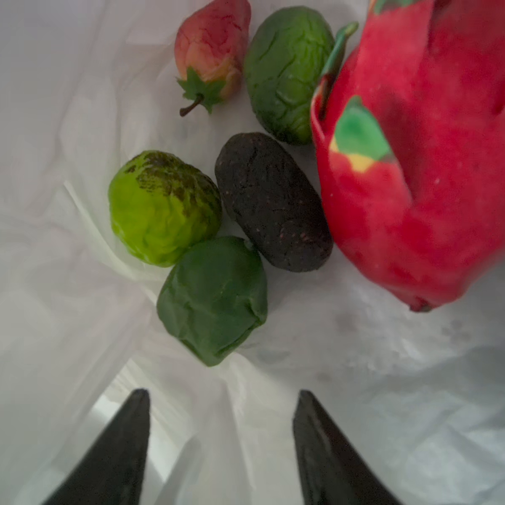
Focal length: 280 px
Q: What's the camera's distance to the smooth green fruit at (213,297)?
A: 16 cm.
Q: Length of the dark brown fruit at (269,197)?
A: 9 cm.
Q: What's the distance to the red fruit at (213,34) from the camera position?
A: 18 cm.
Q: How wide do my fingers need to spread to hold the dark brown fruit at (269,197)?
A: 4 cm.
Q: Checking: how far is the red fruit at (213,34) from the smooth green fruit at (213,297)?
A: 16 cm.
